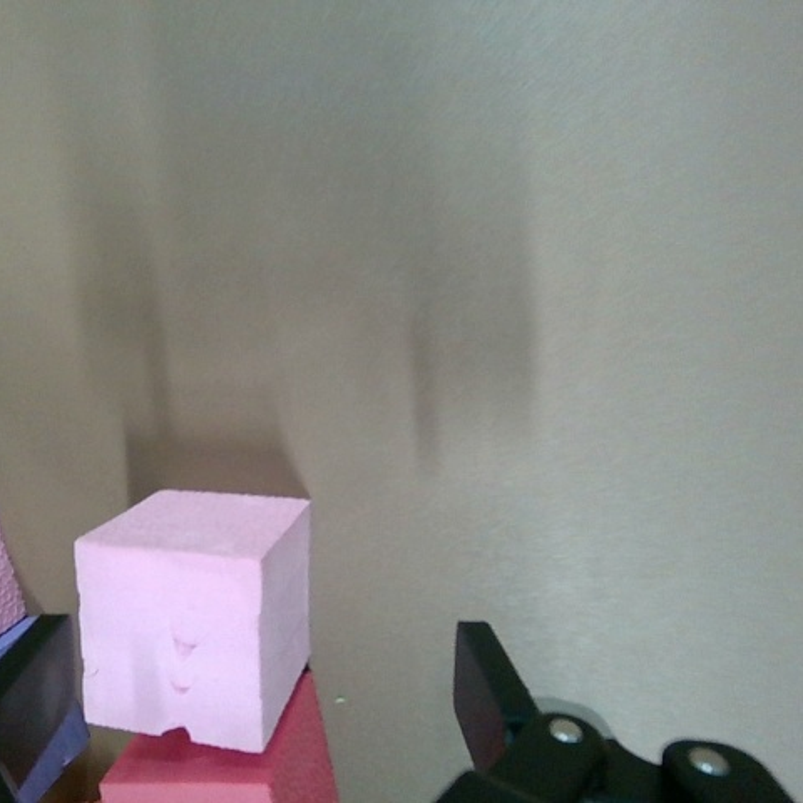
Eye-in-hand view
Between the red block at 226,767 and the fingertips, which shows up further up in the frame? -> the fingertips
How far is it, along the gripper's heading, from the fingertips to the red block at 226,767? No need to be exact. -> 2 centimetres
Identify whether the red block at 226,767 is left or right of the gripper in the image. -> left
